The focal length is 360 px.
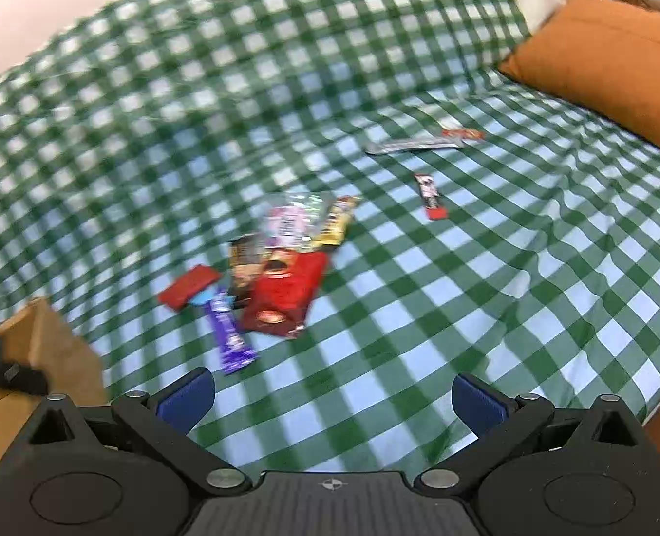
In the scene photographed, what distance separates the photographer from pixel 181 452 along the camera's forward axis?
0.201ft

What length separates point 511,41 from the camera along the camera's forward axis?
0.626 metres

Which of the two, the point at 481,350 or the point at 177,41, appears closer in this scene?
the point at 481,350

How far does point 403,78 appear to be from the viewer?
61.6 cm

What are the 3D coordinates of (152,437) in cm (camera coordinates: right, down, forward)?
(-3.8, 3.6, 6.5)

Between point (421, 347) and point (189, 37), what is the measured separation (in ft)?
1.925

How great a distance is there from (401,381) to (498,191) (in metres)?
0.300

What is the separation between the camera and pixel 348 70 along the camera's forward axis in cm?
58.7

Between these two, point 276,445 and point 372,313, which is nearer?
point 276,445

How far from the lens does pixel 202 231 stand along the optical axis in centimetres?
55.0

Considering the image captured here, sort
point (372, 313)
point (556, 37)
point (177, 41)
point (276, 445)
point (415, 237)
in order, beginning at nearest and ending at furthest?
1. point (276, 445)
2. point (372, 313)
3. point (415, 237)
4. point (177, 41)
5. point (556, 37)

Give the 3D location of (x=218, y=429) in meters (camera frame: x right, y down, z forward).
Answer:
(-0.106, 0.151, 0.309)

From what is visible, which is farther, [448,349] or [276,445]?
[448,349]

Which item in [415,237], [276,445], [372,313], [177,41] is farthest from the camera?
[177,41]

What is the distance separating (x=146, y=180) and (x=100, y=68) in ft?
0.748

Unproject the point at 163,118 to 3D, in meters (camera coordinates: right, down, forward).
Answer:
(-0.279, -0.255, 0.532)

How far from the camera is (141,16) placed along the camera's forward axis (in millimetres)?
445

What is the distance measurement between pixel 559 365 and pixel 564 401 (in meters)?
0.034

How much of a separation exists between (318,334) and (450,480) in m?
0.314

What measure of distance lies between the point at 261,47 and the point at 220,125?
15.5cm

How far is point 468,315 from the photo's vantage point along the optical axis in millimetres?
330

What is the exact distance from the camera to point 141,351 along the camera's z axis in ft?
1.333

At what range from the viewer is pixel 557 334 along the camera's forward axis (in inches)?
11.20
